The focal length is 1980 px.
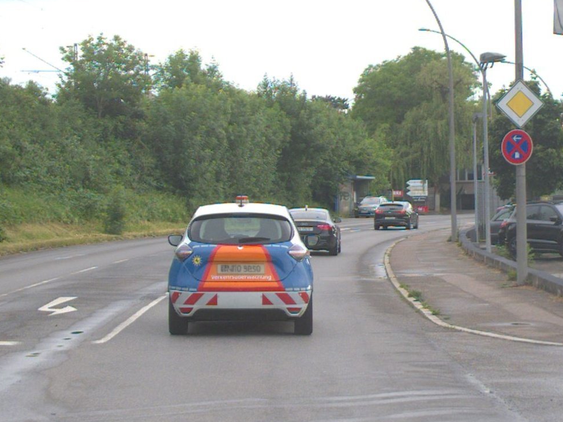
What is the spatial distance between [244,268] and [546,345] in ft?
11.8

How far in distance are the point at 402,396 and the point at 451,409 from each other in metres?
1.39

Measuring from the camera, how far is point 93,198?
77006 mm

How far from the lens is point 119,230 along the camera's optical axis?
257 feet

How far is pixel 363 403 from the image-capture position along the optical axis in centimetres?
1592

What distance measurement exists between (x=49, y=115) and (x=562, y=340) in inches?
2211

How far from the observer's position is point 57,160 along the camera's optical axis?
76312mm

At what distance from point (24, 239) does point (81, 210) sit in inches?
709

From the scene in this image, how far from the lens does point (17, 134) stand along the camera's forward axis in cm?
6902

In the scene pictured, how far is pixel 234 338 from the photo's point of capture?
78.2 feet

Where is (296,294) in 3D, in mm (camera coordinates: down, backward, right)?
(940, -22278, 172)

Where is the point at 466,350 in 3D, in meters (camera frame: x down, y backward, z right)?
(1.54, -21.95, 2.06)

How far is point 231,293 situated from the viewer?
22170 millimetres

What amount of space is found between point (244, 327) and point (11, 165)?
46.5 m

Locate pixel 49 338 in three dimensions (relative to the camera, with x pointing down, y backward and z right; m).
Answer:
(1.52, -23.71, -2.78)

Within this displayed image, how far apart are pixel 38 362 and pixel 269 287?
340 cm

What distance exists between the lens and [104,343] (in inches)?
881

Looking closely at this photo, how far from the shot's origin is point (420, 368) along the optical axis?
19332mm
